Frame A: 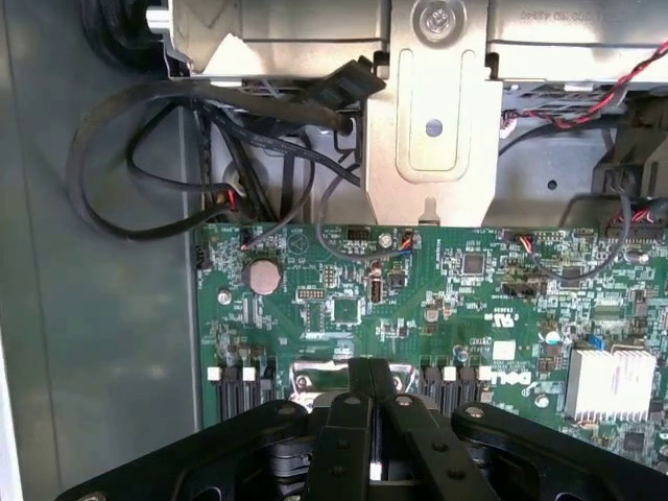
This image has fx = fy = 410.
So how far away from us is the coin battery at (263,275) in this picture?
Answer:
The depth is 0.236 meters.
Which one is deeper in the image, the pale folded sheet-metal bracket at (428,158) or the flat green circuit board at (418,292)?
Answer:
the flat green circuit board
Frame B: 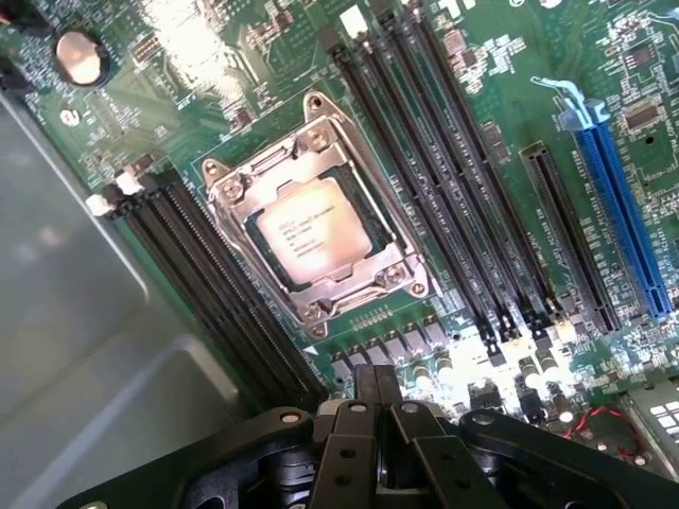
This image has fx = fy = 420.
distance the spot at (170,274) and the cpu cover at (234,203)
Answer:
Somewhere around 0.054 meters.
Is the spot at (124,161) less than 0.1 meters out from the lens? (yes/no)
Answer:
No
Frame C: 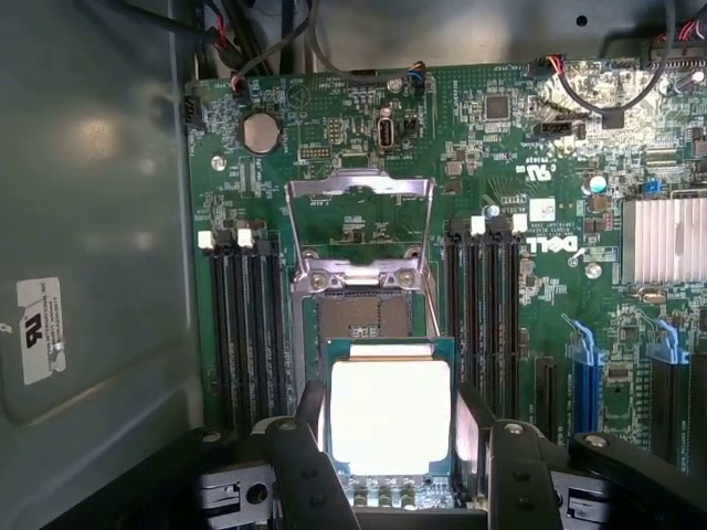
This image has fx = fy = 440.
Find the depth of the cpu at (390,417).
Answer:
Approximately 0.138 meters.
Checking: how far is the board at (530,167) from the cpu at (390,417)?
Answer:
My estimate is 0.153 meters.
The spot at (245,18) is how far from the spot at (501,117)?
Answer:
My estimate is 0.145 meters.
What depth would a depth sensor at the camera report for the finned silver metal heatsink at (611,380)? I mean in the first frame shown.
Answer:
The finned silver metal heatsink at (611,380) sits about 0.237 meters away.
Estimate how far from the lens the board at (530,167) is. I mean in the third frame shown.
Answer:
0.222 meters from the camera.
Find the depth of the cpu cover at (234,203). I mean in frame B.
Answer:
0.188 meters, roughly.
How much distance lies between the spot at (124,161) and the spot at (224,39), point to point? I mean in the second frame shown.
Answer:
They're about 0.074 meters apart.
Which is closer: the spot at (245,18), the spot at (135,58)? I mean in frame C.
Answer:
That would be the spot at (135,58).
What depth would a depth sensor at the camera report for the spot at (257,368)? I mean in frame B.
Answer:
It's 0.227 meters away.
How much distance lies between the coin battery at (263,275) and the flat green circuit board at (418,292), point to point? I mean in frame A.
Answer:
I get 0.090 meters.
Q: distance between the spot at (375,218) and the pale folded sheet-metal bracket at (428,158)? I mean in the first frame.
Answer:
About 0.029 meters.
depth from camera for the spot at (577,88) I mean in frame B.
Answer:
Roughly 0.142 meters from the viewpoint.
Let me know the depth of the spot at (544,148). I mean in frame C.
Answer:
I'd say 0.221 meters.
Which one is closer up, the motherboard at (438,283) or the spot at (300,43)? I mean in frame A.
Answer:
The spot at (300,43) is closer.
